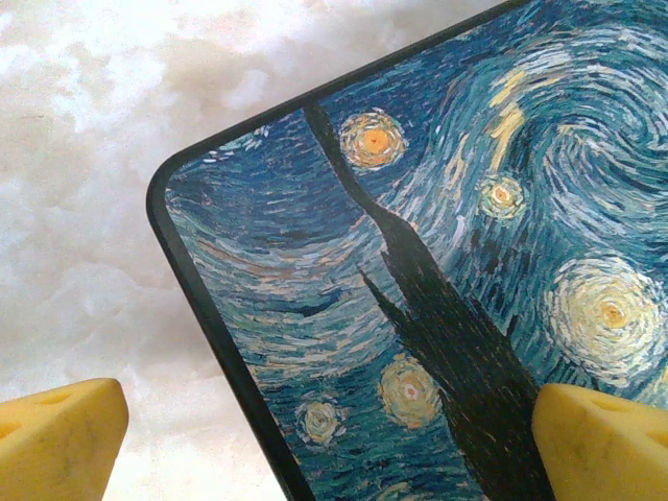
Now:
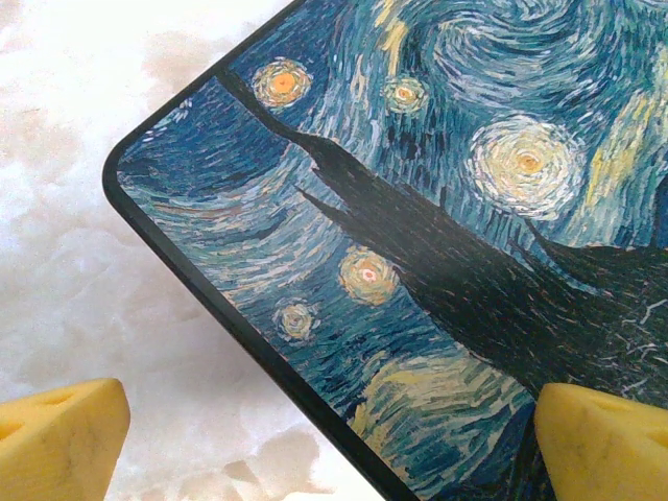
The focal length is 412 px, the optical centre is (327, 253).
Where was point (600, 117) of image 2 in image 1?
out of view
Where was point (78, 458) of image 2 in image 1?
on the gripper
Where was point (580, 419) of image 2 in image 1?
on the gripper
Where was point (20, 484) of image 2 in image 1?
on the gripper
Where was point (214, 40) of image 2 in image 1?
[249, 56]
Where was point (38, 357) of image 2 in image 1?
hidden
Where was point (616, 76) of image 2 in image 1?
out of view
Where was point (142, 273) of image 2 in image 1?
[159, 322]
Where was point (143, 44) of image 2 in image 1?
[168, 52]
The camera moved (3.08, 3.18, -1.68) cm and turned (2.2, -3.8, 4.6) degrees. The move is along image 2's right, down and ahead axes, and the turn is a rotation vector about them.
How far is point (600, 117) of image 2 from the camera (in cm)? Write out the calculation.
Same point in image 1: out of view, so can't triangulate
Depth: about 11.9 cm
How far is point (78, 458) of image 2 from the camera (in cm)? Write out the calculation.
Same point in image 1: it moves with the camera, so can't triangulate
Depth: about 7.8 cm
